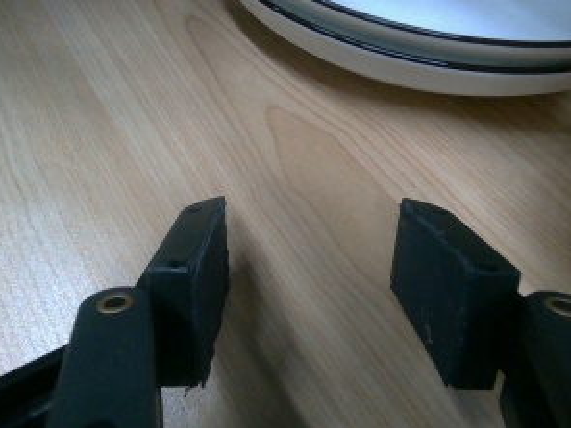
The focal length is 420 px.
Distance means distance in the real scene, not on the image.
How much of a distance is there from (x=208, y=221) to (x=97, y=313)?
0.093ft

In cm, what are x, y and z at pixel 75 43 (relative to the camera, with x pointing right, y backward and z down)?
(-7.9, -15.5, -6.5)

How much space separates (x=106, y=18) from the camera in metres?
0.162

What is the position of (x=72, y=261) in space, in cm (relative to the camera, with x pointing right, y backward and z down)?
(-5.7, -11.0, 1.3)

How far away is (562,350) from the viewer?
5.7 cm

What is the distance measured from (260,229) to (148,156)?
4.3 cm

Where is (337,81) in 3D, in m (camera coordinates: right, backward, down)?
(0.018, -0.147, -0.047)

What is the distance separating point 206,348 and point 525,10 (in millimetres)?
161

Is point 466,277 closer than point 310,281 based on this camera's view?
Yes

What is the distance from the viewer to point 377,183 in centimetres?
12.6

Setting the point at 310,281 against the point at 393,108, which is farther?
the point at 393,108

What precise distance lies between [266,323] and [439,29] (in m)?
0.119

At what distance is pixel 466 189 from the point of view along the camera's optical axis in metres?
0.126

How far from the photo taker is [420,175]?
0.128 m

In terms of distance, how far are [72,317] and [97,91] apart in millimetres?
80

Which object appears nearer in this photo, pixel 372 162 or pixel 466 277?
pixel 466 277

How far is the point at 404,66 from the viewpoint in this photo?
0.109 m

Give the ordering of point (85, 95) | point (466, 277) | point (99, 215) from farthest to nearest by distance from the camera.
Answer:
1. point (85, 95)
2. point (99, 215)
3. point (466, 277)

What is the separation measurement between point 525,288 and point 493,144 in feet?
0.159

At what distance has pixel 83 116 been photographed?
0.136 metres

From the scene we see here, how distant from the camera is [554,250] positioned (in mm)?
116

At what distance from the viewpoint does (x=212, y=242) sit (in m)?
0.079

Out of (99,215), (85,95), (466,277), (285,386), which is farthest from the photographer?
(85,95)
